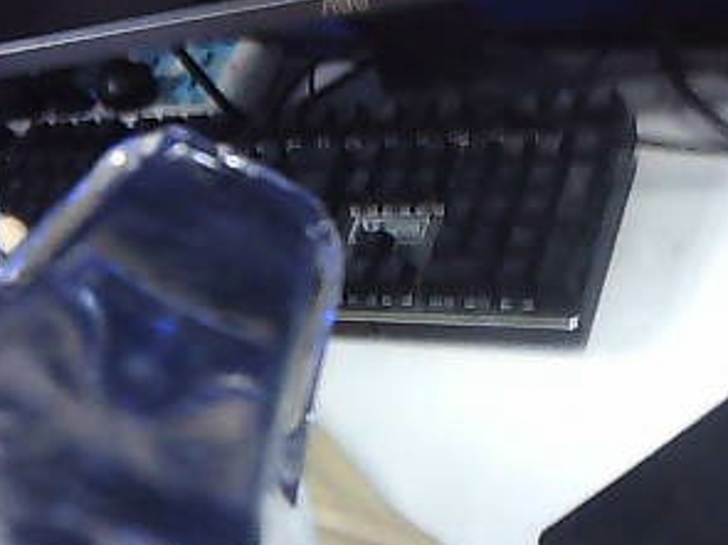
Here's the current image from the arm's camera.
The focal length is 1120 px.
Query: camera distance: the spot at <714, 23> less than the spot at <465, 413>? Yes or no?
Result: No.
Query: How far from the camera would you say the spot at <549, 400> is? Tell me briefly.
Result: It's 0.50 meters away.
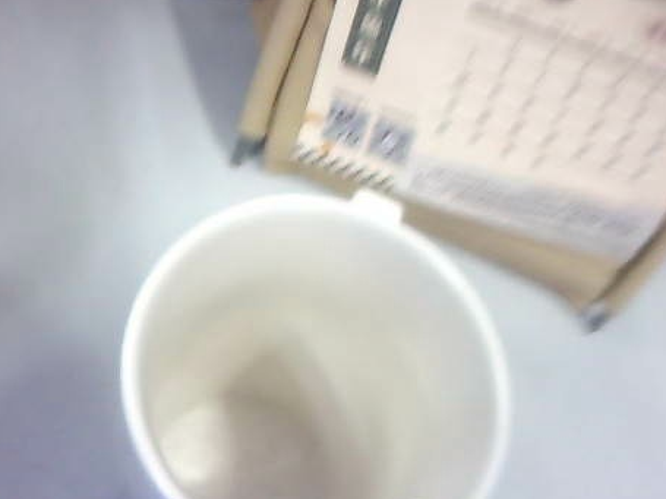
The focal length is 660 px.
Query: camera distance: the spot at <10, 411> less than the spot at <587, 447>? Yes or no?
Result: Yes.
Query: How far from the camera would you say the spot at <431, 70> is? Tell me briefly.
Result: It's 0.28 meters away.
